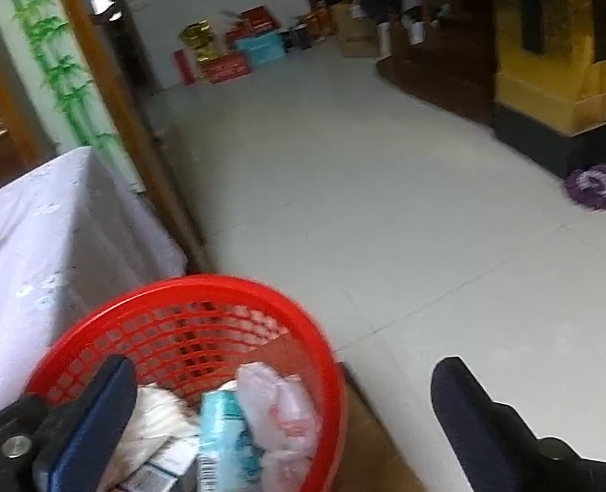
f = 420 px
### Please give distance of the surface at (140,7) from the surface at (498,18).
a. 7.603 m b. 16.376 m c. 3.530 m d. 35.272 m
c. 3.530 m

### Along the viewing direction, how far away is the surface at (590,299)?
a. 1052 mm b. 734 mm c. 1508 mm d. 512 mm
a. 1052 mm

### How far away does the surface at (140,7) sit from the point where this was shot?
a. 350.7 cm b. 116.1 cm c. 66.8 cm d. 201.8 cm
a. 350.7 cm

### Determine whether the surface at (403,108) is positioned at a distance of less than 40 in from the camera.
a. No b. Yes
a. No

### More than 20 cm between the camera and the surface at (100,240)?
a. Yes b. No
a. Yes

